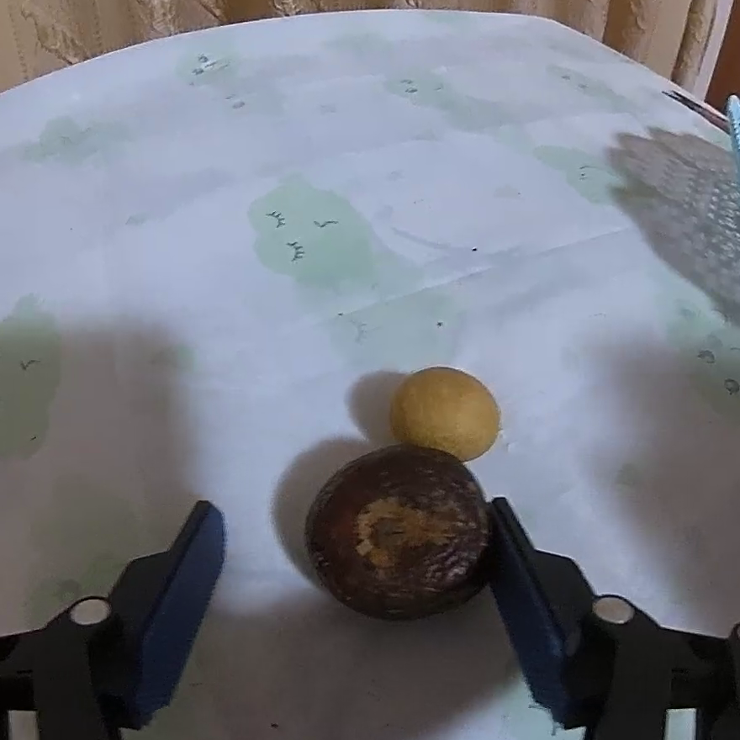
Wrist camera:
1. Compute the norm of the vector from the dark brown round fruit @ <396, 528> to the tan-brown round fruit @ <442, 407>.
3.3 cm
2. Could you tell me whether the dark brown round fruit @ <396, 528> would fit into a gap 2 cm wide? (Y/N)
N
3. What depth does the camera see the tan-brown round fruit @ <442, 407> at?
12.2 cm
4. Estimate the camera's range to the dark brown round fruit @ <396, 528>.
10.3 cm
